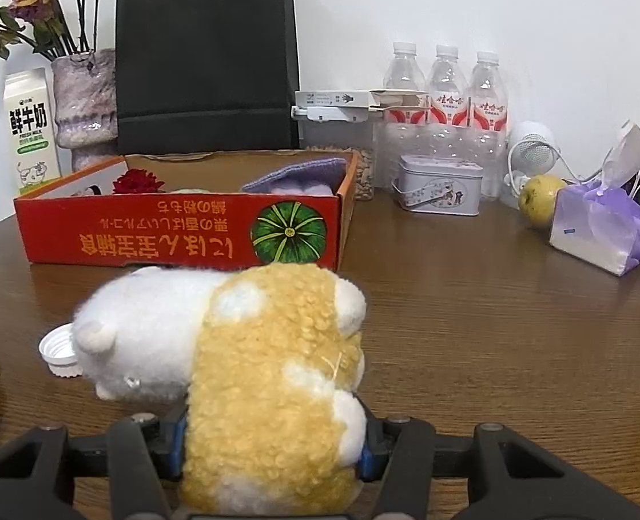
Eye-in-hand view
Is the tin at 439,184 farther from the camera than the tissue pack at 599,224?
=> yep
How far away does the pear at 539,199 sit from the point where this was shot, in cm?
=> 45.8
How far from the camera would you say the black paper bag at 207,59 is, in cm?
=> 49.8
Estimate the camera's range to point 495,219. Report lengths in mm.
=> 513
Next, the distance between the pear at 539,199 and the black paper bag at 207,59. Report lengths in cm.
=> 44.6
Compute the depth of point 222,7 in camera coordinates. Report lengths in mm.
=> 469
